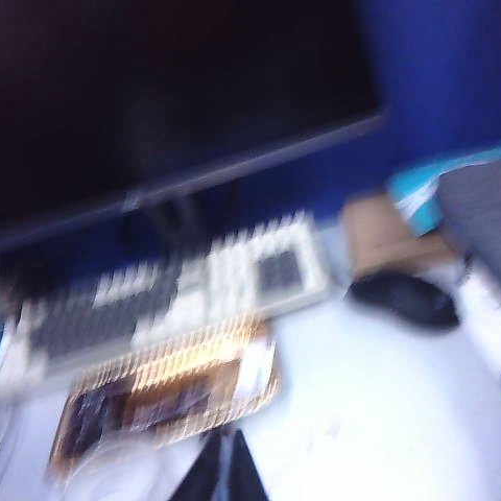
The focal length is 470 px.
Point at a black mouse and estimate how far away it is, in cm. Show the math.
Location: (403, 297)
Opposite edges: (358, 277), (459, 319)
Span in pixels = √((459 − 358)² + (319 − 277)²) = 109 px
True span ≈ 11.4 cm
Depth = focal length × true span / span in pixels = 470 × 11.4 / 109 = 49.2 cm
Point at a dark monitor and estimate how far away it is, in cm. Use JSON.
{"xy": [141, 94], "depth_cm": 49.6}
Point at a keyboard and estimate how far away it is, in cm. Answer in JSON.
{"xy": [172, 293], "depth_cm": 61.2}
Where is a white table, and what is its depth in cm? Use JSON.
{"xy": [390, 397], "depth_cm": 41.7}
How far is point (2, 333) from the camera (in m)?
0.67
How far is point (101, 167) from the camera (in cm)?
54.0
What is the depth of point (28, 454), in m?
0.51
